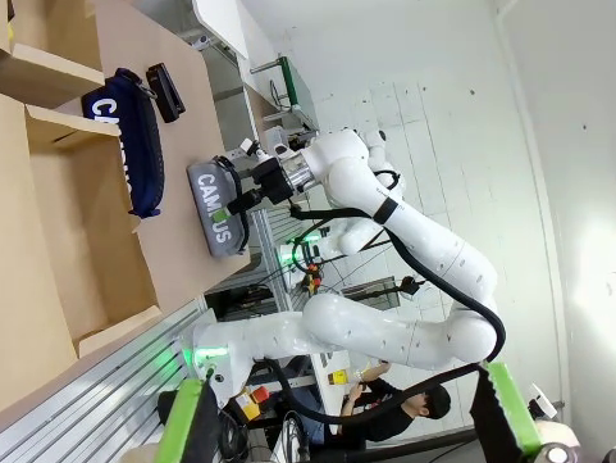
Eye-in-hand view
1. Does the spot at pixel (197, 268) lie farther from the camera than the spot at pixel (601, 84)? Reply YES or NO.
NO.
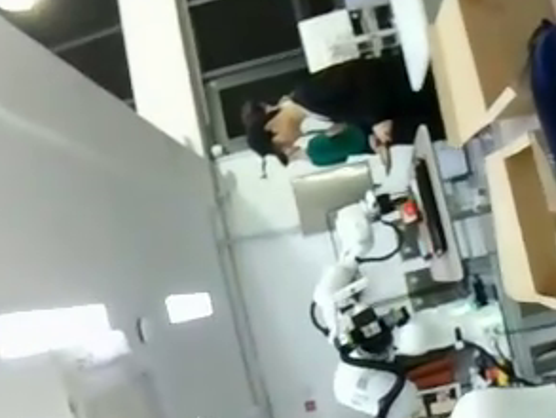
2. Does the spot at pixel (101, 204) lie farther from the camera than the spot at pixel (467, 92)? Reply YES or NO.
YES.
